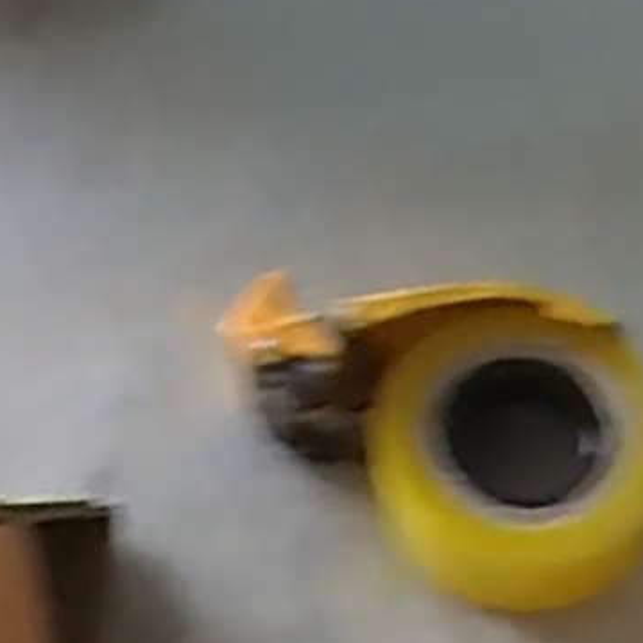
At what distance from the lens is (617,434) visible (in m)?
0.550

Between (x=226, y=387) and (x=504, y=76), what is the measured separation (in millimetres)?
333

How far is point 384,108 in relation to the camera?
0.817 metres

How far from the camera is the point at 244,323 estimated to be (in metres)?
0.582

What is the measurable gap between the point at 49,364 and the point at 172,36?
9.02 inches

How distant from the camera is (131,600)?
1.891 feet

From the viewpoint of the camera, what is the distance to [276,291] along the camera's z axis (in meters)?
0.587

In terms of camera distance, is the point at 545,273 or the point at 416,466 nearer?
the point at 416,466

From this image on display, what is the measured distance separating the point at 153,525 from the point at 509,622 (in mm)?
156

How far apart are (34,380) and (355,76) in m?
0.301

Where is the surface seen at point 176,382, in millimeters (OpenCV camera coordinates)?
(-68, 28, 650)

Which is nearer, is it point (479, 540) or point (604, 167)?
point (479, 540)

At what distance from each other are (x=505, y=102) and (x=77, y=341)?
340 millimetres

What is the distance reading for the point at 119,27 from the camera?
794mm

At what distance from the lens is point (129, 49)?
2.592 ft

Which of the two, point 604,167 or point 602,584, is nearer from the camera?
point 602,584

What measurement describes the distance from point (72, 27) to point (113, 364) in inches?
9.29

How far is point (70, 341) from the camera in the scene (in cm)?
66.9

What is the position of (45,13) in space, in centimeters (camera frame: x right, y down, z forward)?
(-16.0, -17.9, 79.2)

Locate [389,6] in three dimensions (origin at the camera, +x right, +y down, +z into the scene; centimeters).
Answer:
(4.4, -20.4, 87.4)

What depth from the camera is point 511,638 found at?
0.565m

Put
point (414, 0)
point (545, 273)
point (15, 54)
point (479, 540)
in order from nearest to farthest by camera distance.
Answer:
point (479, 540)
point (545, 273)
point (15, 54)
point (414, 0)

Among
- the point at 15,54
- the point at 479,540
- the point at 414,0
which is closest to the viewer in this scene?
the point at 479,540
